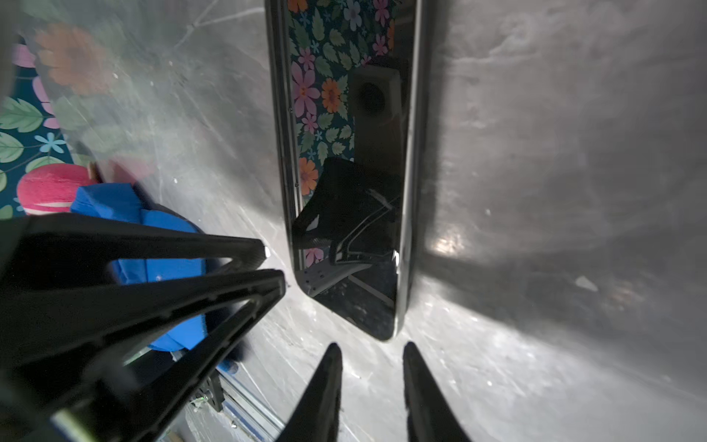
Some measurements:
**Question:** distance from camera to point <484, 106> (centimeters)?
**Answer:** 8.3 centimetres.

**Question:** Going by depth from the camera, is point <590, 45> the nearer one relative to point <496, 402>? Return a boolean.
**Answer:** True

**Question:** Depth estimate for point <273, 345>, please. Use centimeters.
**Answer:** 21.8 centimetres.

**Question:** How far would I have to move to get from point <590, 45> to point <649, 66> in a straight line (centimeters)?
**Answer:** 1.4 centimetres.

